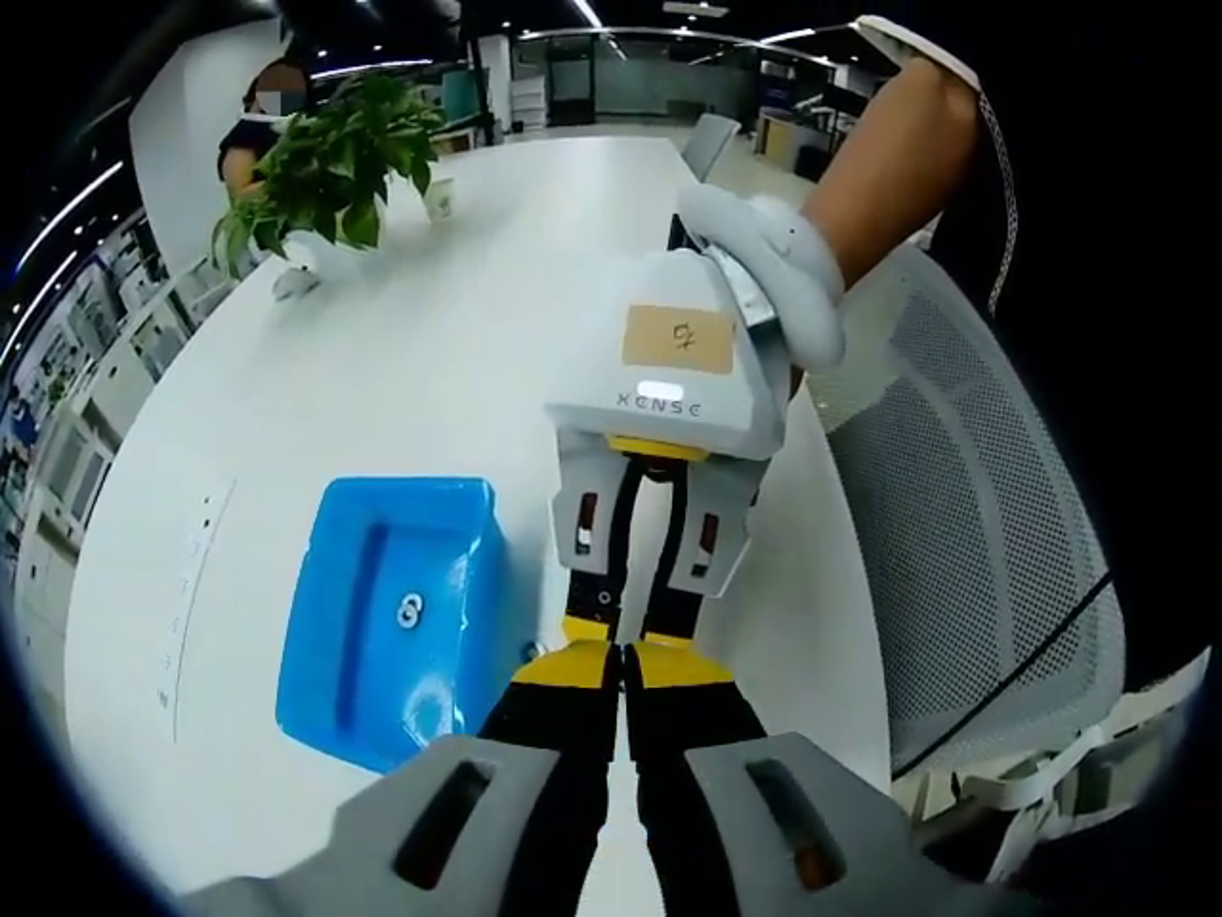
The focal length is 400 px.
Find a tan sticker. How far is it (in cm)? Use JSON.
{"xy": [684, 339], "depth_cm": 9.2}
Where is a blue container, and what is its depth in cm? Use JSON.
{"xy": [375, 682], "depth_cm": 18.8}
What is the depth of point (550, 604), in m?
0.23
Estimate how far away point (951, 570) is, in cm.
20.4
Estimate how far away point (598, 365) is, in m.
0.10
